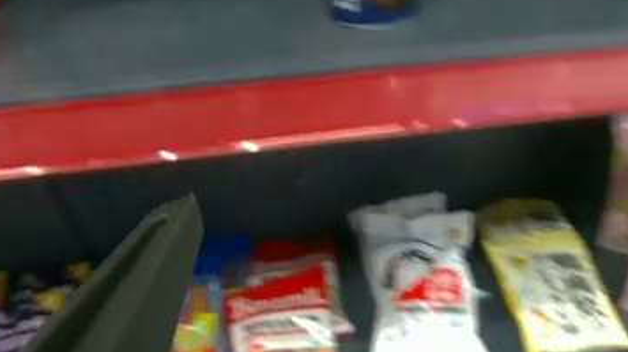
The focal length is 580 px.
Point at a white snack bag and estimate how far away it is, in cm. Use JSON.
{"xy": [418, 237], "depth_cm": 76.0}
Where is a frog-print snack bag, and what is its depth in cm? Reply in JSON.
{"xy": [556, 296], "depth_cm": 76.6}
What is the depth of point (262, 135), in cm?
36.0
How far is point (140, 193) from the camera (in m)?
0.767
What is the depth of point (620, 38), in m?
0.384
